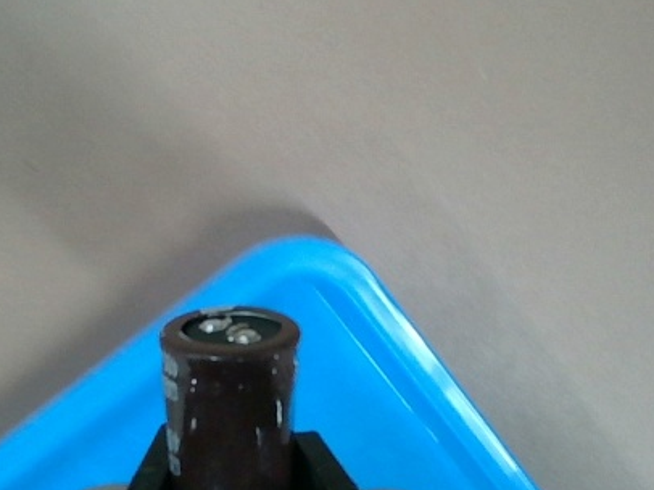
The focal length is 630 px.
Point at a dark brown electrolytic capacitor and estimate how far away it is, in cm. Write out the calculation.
Pixel: (229, 358)
Edges: (169, 461), (290, 461)
Span in the image = 290 - 169 = 121 px
Physical span: about 2.5 cm
Distance from the camera = focal length * physical span / span in the image = 630 * 2.5 / 121 = 13.0 cm
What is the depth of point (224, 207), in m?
0.268
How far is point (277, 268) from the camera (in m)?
0.241
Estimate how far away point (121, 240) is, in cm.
26.9
